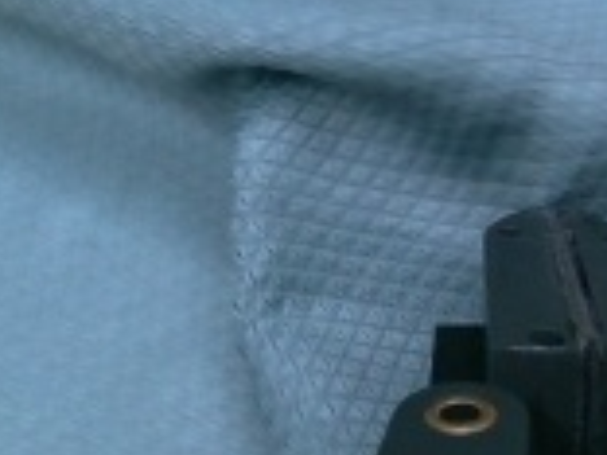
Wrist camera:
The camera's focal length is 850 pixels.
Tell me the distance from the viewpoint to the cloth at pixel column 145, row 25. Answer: Around 13.1 cm.
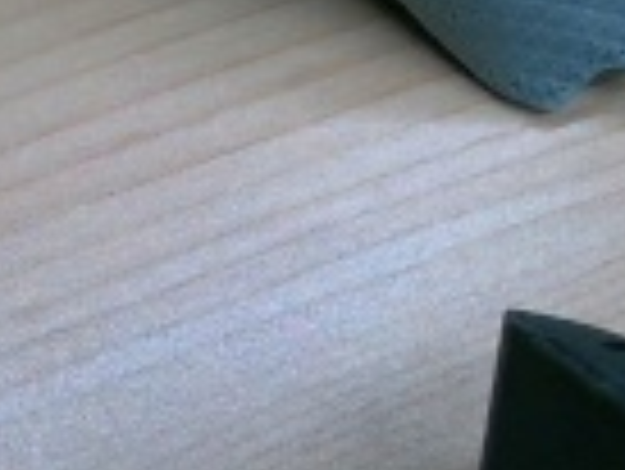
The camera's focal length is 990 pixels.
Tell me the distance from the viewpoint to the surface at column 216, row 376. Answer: Around 11.2 cm.
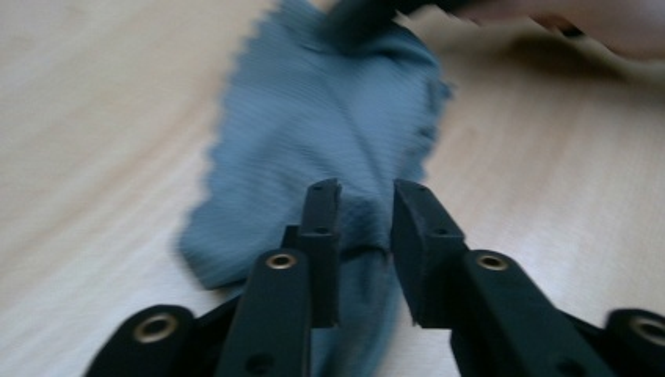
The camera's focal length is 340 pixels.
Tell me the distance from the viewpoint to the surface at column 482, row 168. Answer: Around 16.5 cm.
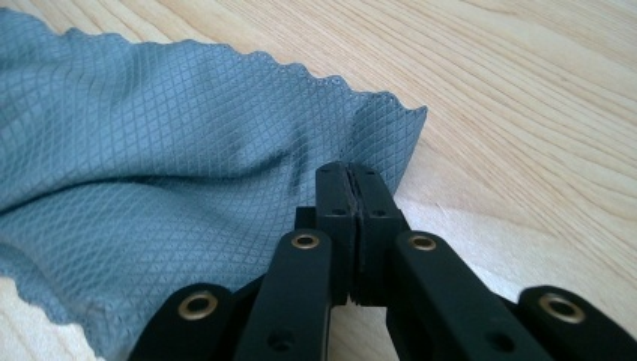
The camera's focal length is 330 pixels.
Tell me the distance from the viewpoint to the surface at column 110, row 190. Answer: Around 9.0 cm.
